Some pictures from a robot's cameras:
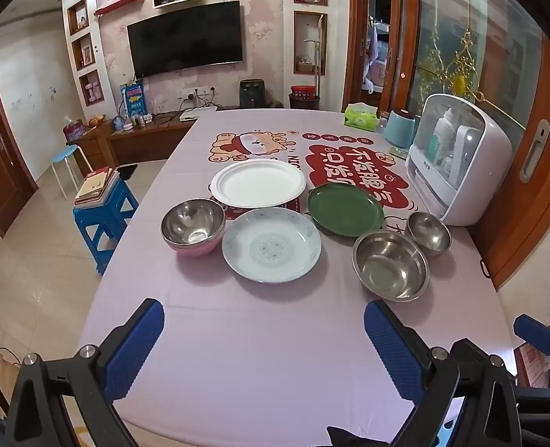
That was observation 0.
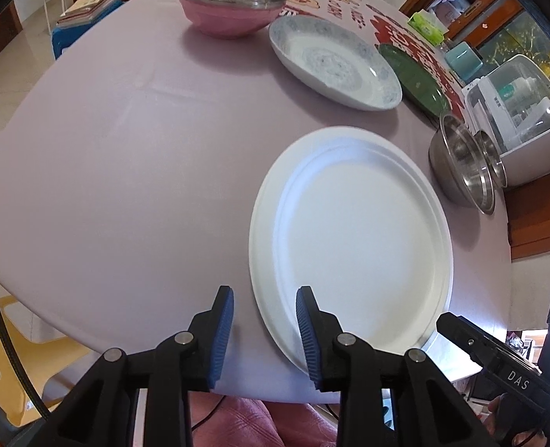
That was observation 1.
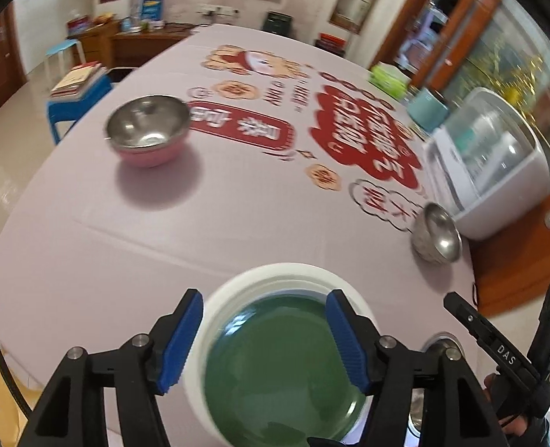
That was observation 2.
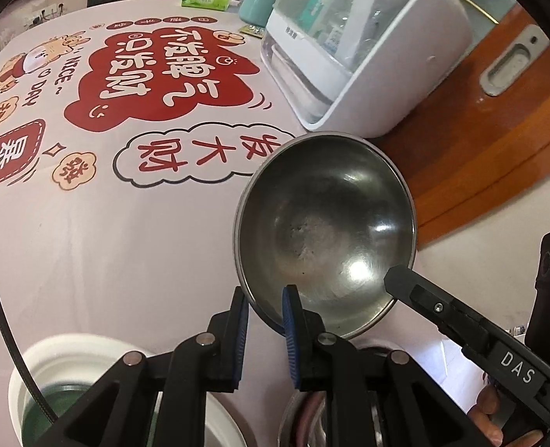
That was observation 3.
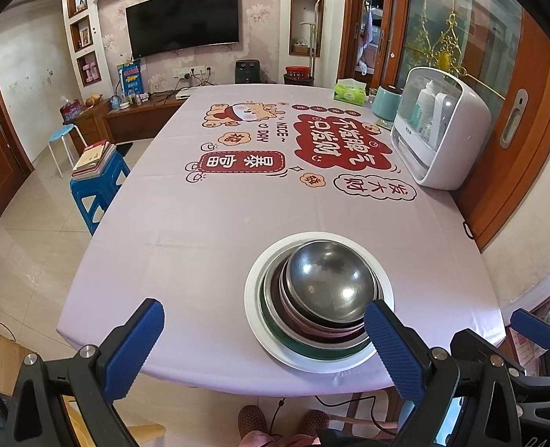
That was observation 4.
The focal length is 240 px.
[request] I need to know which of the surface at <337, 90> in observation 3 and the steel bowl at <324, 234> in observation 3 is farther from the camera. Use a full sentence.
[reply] In terms of distance to the camera, between the surface at <337, 90> in observation 3 and the steel bowl at <324, 234> in observation 3 the larger belongs to the surface at <337, 90> in observation 3.
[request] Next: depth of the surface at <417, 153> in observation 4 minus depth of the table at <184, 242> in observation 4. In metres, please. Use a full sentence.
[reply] Relative to the table at <184, 242> in observation 4, the surface at <417, 153> in observation 4 is further back by 0.108 meters.
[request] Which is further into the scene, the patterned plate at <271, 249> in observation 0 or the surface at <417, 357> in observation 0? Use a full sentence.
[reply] Between the surface at <417, 357> in observation 0 and the patterned plate at <271, 249> in observation 0, the one that lies farther from the camera is the patterned plate at <271, 249> in observation 0.
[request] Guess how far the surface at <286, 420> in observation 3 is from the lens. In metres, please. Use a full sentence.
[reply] The depth of the surface at <286, 420> in observation 3 is 0.121 meters.
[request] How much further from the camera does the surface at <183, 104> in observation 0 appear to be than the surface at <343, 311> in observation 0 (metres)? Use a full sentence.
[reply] The range offset of the surface at <183, 104> in observation 0 beyond the surface at <343, 311> in observation 0 is 1.708 meters.
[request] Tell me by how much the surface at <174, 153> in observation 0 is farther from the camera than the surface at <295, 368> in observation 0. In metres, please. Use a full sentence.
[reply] The front-to-back separation from the surface at <295, 368> in observation 0 back to the surface at <174, 153> in observation 0 is 0.431 meters.
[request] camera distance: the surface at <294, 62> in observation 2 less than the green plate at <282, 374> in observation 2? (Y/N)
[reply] N
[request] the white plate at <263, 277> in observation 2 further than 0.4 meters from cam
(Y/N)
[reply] N
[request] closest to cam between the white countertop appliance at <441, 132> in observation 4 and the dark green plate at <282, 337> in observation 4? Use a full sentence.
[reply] The nearer to the camera, of the white countertop appliance at <441, 132> in observation 4 and the dark green plate at <282, 337> in observation 4, is the dark green plate.
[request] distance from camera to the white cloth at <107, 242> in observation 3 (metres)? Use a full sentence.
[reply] The distance from the camera to the white cloth at <107, 242> in observation 3 is 0.170 meters.
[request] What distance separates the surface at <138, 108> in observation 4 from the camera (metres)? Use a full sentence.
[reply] Looking through the camera, the surface at <138, 108> in observation 4 is about 1.794 meters away.
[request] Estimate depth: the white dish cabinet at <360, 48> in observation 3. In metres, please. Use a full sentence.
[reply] The white dish cabinet at <360, 48> in observation 3 is at a depth of 0.190 meters.
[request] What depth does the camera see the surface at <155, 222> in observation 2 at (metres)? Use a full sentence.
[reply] The depth at the surface at <155, 222> in observation 2 is 0.258 meters.
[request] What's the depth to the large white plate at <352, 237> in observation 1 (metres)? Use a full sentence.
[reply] The image puts the large white plate at <352, 237> in observation 1 at a depth of 0.196 meters.
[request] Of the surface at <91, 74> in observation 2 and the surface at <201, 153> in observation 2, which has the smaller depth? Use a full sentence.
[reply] From the camera's viewpoint, the closer of the surface at <91, 74> in observation 2 and the surface at <201, 153> in observation 2 is the surface at <201, 153> in observation 2.
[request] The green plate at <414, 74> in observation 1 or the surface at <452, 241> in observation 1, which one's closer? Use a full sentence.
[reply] Of the surface at <452, 241> in observation 1 and the green plate at <414, 74> in observation 1, the one in front from the camera's view is the surface at <452, 241> in observation 1.
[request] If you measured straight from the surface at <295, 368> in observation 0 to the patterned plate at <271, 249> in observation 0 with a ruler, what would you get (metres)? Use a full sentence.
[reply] The segment joining the surface at <295, 368> in observation 0 and the patterned plate at <271, 249> in observation 0 has a length of 0.221 meters.
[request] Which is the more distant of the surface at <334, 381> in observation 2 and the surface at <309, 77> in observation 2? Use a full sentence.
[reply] Given the surface at <334, 381> in observation 2 and the surface at <309, 77> in observation 2, the farther one from the lens is the surface at <309, 77> in observation 2.
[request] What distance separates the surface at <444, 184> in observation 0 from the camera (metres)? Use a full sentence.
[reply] The camera's distance to the surface at <444, 184> in observation 0 comes out to 0.447 meters.
